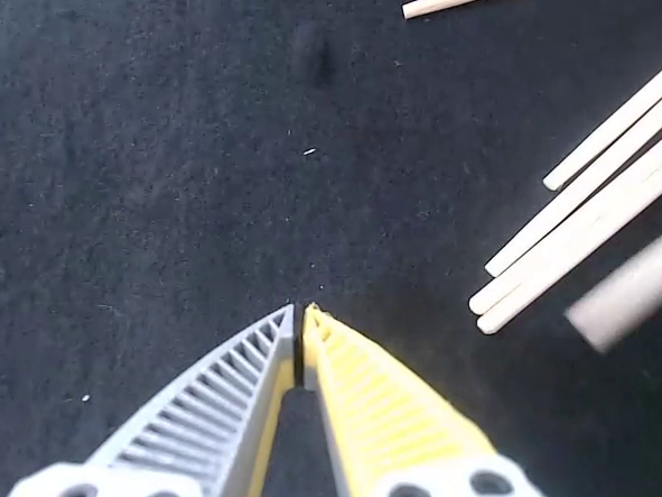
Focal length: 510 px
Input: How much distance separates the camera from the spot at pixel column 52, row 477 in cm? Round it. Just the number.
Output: 7
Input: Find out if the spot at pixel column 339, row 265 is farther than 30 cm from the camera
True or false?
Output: False.
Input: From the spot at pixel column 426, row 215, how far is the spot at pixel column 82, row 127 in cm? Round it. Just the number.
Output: 14
